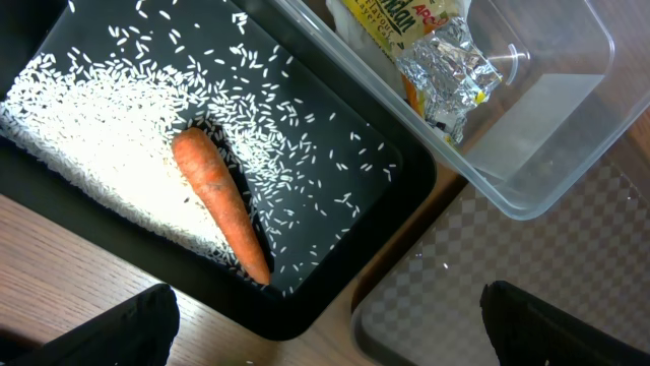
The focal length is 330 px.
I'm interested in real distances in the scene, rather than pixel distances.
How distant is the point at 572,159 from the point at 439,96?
8.6 cm

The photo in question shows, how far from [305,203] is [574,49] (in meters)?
0.217

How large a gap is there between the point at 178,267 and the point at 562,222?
34.6 cm

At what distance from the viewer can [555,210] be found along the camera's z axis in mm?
309

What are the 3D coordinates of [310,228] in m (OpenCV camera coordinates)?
(-0.014, 0.037, 0.276)

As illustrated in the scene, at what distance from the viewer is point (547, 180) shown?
19.0 centimetres

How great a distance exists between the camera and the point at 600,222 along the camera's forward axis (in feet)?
1.053

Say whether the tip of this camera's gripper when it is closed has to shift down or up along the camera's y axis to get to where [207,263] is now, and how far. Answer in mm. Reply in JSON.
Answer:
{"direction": "down", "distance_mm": 31}

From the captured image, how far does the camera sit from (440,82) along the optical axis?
0.721 feet

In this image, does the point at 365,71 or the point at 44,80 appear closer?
the point at 365,71

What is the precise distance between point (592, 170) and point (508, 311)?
0.303 m

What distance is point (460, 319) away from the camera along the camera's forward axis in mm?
330

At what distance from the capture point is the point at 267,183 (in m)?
0.258

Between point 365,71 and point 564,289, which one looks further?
point 564,289

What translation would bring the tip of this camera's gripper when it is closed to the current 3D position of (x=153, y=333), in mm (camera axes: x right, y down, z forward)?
(-45, 6, -8)

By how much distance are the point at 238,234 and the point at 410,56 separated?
0.175 m

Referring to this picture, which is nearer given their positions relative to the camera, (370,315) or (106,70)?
(106,70)

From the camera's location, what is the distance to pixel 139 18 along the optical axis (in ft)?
0.697

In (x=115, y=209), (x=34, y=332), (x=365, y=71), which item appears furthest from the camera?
(x=34, y=332)

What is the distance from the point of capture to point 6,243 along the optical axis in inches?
9.69

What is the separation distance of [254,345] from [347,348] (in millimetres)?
90

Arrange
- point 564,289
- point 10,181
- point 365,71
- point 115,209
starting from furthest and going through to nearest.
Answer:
point 564,289 → point 115,209 → point 10,181 → point 365,71

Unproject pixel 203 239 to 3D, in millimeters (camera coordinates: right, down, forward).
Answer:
(-99, 44, 262)

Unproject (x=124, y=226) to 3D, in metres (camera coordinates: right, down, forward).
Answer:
(-0.152, 0.032, 0.245)

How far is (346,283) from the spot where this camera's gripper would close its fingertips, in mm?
177

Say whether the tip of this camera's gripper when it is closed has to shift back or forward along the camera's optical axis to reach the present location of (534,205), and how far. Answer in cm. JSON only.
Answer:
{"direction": "forward", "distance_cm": 9.0}

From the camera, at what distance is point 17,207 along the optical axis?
240 mm
